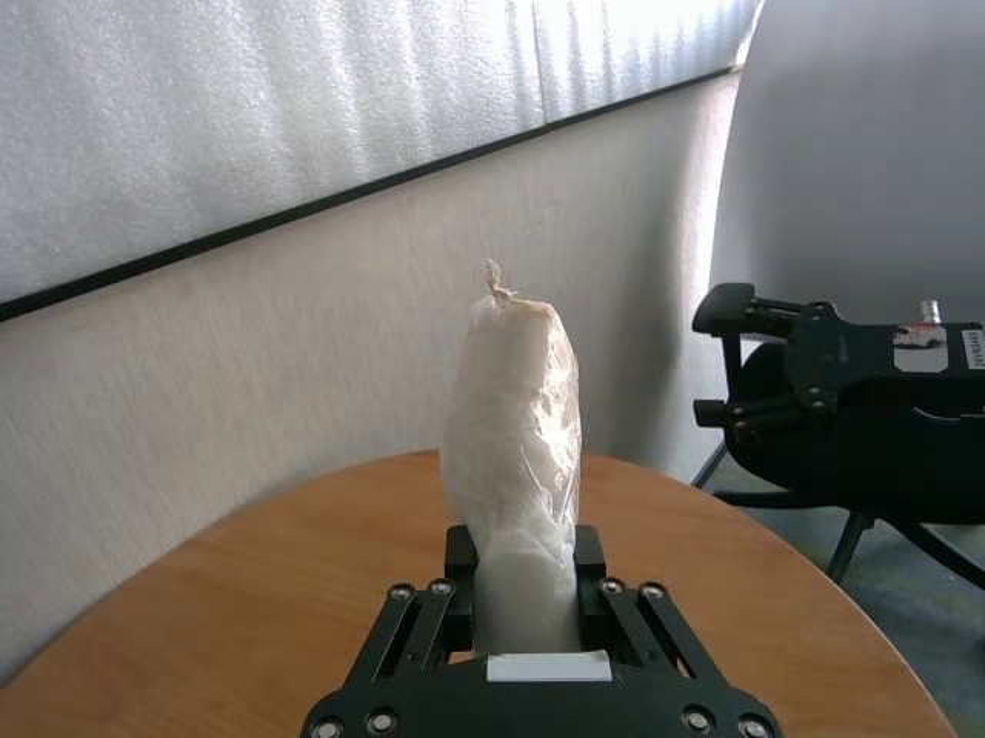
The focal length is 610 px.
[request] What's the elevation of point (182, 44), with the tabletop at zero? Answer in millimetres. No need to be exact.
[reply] 384 millimeters
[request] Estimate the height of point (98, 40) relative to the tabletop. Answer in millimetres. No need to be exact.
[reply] 391 millimeters
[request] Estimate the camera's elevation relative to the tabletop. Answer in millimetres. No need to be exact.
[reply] 332 millimeters
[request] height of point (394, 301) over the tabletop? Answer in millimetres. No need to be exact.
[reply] 114 millimeters
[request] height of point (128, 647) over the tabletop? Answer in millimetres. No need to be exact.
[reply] 0 millimeters
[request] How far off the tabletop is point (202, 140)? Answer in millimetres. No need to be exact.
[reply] 318 millimeters
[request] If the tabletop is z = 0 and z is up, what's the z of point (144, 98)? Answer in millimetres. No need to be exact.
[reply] 353 millimeters
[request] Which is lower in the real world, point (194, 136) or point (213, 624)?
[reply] Point (213, 624)
